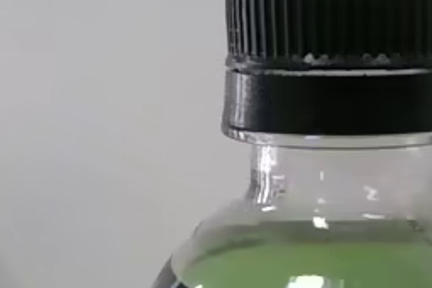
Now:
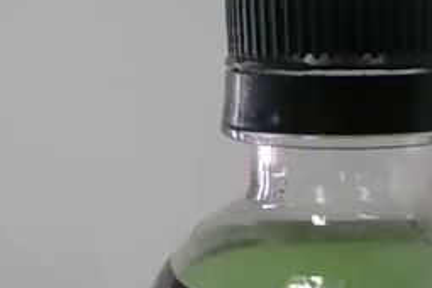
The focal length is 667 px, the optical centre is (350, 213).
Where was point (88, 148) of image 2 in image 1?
[150, 69]
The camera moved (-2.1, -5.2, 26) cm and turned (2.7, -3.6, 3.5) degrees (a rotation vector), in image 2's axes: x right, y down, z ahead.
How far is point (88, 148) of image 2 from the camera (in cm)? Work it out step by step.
In image 1: (150, 69)
Lens distortion: small
Without the rotation = (150, 69) rotated by (-2.7, 3.6, -3.5) degrees = (189, 115)
Disparity in x = 189 - 88 = 101 px
Pixels from centre = 189 - 350 = -161 px
Depth = (focal length * move right - pixels from centre * move ahead) / disparity = (667 * (-2.1) - (-161) * 26) / 101 = (-1400.7 - (-4186)) / 101 = 2785.3 / 101 = 27.6 cm
